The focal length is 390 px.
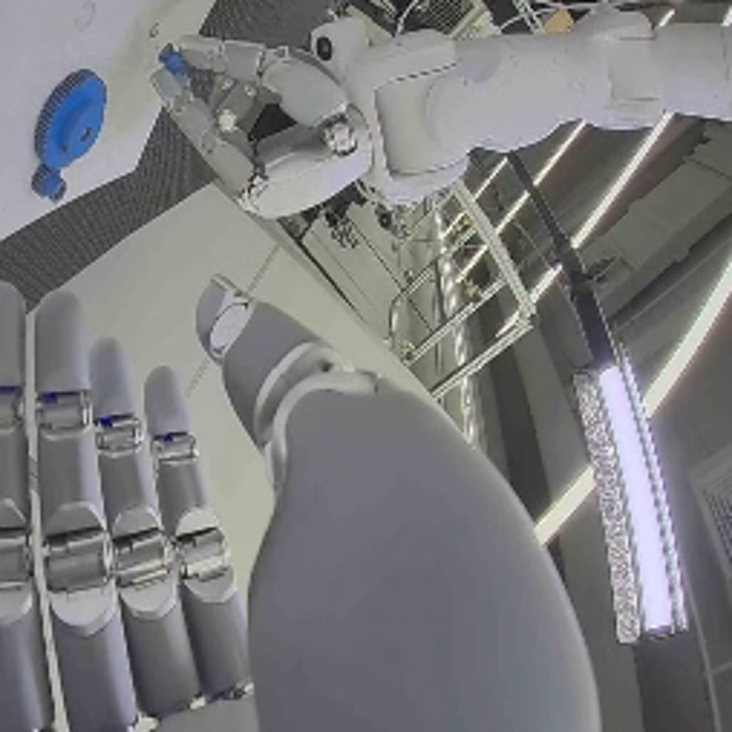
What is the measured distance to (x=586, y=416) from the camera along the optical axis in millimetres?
627

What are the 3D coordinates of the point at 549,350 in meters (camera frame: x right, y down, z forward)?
(1.422, -0.139, 2.934)

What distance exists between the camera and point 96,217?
0.350 m

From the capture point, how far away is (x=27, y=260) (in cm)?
25.7

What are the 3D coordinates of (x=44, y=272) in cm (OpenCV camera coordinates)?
(-31.0, -9.3, 30.0)

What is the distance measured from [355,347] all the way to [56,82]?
43.95 inches

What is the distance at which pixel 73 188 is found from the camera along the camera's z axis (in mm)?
268

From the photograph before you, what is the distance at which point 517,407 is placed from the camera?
2.838 m

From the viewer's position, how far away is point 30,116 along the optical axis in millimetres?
169

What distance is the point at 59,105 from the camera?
0.180m

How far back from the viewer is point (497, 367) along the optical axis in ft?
10.596

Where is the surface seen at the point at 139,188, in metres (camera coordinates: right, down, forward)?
(-0.268, -0.191, 0.419)

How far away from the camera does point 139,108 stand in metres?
0.297

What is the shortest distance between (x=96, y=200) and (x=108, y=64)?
0.150m

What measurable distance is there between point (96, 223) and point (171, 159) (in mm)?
146
